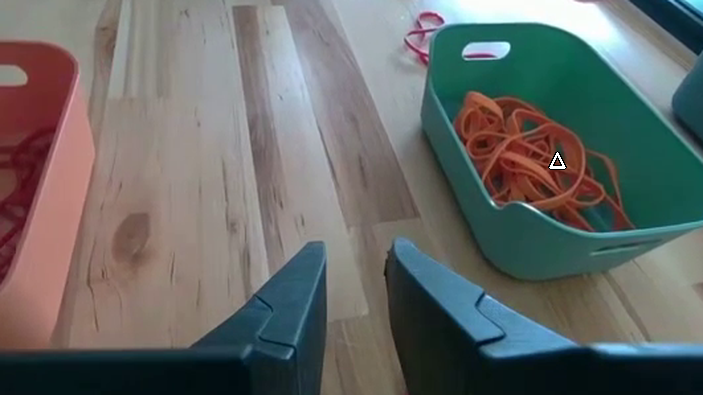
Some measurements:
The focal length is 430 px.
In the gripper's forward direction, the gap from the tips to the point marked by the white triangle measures 13 cm.
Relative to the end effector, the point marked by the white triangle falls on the right.
